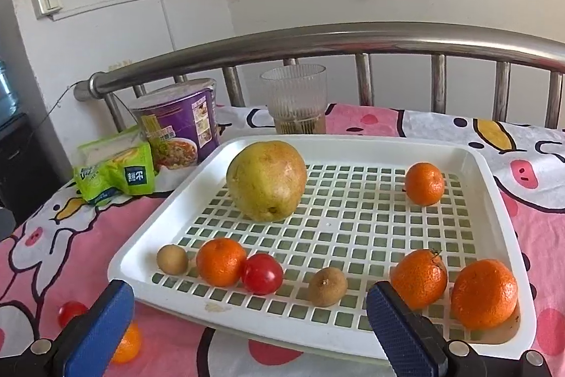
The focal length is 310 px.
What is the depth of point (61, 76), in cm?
76.5
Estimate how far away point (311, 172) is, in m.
0.334
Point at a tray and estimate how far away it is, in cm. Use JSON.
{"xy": [355, 221], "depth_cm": 25.5}
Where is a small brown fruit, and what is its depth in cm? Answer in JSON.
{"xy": [328, 284], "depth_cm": 18.0}
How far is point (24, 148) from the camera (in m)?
0.775
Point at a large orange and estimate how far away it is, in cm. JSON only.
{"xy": [486, 287], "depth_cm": 12.7}
